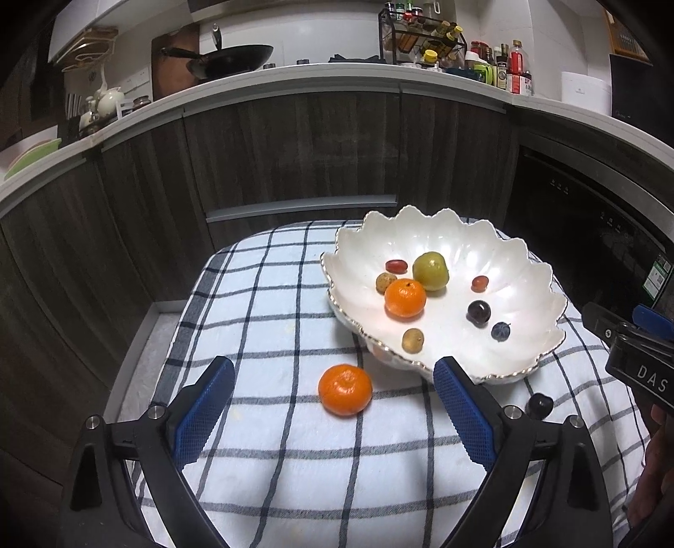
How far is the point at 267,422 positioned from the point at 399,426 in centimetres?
11.3

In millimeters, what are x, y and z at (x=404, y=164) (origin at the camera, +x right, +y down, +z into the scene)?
(201, -347, 659)

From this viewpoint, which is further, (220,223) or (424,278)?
(220,223)

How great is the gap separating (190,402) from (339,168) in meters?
0.696

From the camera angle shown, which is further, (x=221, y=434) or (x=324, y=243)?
(x=324, y=243)

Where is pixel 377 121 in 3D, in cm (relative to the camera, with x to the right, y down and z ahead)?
(11.4, -43.5, 57.6)

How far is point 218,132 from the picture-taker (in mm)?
553

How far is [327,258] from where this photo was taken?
274mm

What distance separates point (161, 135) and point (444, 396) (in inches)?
32.75

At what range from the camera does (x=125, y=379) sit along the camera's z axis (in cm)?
66.3

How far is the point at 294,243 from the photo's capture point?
1.380 ft

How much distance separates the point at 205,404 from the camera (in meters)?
0.075

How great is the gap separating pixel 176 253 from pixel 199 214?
191 millimetres

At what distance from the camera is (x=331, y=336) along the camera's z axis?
273 millimetres

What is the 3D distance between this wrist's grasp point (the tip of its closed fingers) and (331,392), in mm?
78

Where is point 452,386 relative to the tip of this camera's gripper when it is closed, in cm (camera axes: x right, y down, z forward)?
(4.6, 0.3, -4.4)

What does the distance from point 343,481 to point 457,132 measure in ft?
2.666

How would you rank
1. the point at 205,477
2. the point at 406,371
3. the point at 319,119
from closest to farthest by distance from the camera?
the point at 205,477 → the point at 406,371 → the point at 319,119

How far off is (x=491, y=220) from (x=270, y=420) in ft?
2.991

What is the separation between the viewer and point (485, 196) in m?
0.723

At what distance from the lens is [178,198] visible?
25.78 inches

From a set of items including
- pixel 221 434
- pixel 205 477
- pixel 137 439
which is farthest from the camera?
pixel 221 434

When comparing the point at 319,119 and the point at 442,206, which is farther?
the point at 442,206

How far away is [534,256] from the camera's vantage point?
14.90 inches

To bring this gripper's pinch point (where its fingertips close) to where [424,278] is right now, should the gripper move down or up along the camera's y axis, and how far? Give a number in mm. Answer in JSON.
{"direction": "up", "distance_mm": 45}

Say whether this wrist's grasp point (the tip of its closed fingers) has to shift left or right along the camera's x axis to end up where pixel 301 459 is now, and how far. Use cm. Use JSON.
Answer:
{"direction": "left", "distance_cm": 2.5}

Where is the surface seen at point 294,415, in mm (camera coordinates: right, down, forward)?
(-34, 111, 204)
